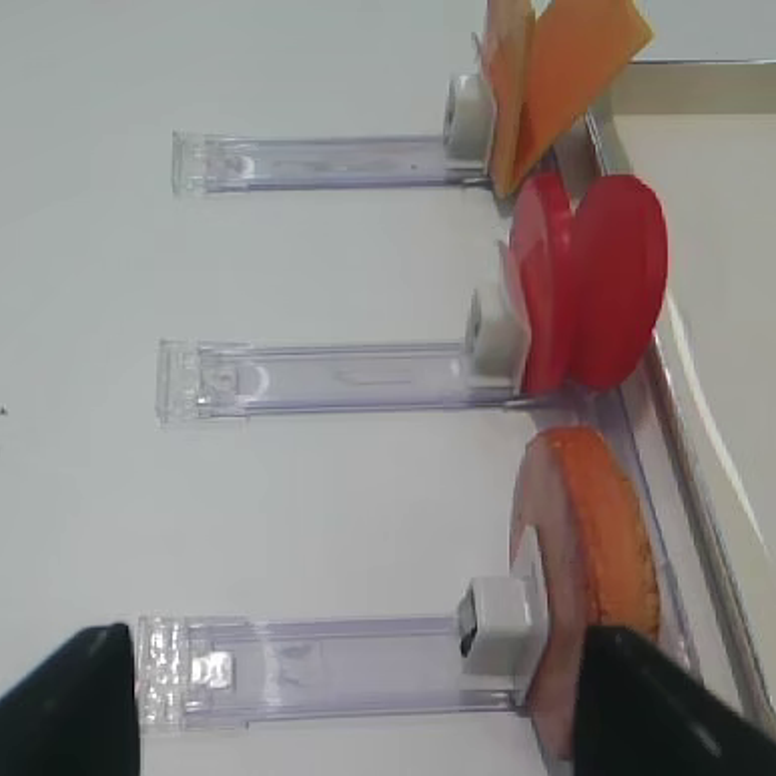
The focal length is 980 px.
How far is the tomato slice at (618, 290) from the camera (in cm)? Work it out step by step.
Real size ≈ 7.6 cm
Endpoints: (617, 384), (620, 175)
Size in the image = √((620 - 617)² + (384 - 175)²) = 209 px
Depth = focal length × real size / size in the image = 980 × 7.6 / 209 = 35.6 cm
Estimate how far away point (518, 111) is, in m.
0.443
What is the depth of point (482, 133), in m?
0.471
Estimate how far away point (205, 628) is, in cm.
34.0
